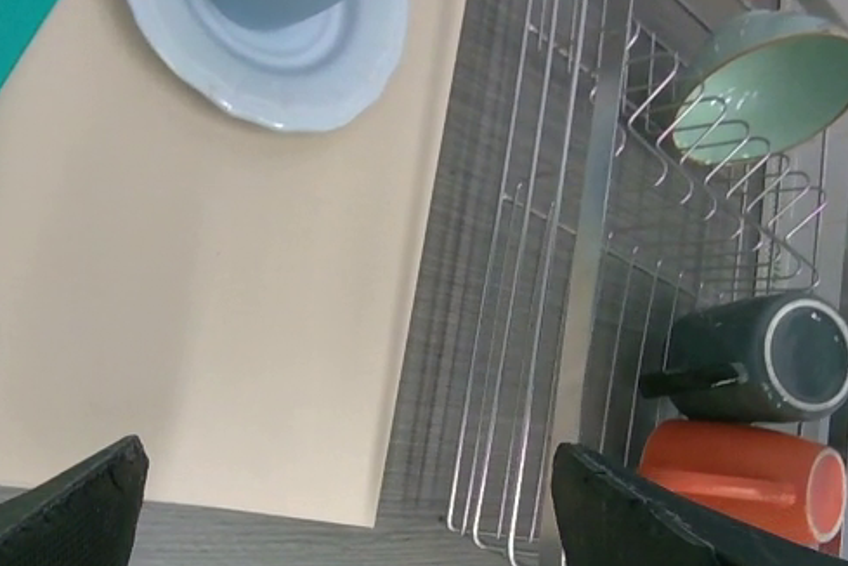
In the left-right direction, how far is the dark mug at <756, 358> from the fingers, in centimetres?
24.3 cm right
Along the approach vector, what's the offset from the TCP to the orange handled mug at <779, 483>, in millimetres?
121 mm
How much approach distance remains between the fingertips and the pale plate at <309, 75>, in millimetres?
234 mm
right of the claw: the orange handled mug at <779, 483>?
Yes
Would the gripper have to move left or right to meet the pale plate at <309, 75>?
Left
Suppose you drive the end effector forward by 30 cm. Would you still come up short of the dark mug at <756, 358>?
No
